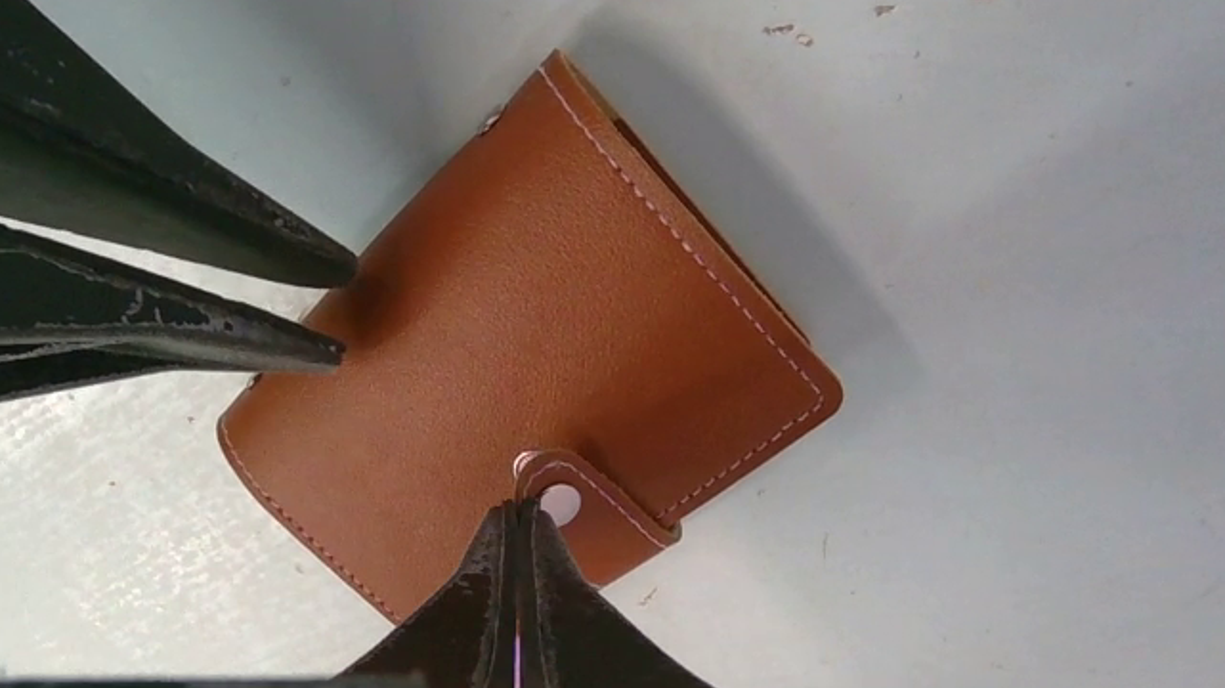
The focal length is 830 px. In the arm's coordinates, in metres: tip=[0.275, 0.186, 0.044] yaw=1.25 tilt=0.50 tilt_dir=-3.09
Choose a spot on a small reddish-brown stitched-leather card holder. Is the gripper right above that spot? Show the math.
Small reddish-brown stitched-leather card holder: at (578, 358)
Going straight down, the gripper lands at: (548, 445)
Error right in the picture ≈ 0.008 m
Error up in the picture ≈ 0.029 m
Picture right, in the arm's axes = (cos(yaw), sin(yaw)) = (cos(1.25), sin(1.25)) = (0.315, 0.949)
Picture up, in the arm's axes = (-sin(yaw), cos(yaw)) = (-0.949, 0.315)
Move = error right * picture right + error up * picture up = 0.008 * (0.315, 0.949) + 0.029 * (-0.949, 0.315) = (-0.025, 0.017) m
New position = tip + move = (0.275, 0.186) + (-0.025, 0.017) = (0.250, 0.203) m
Distance to move = sqrt((-0.025)^2 + 0.017^2) = 0.030 m
Lined up (within 0.02 m)? 0.030 >= 0.02, so no
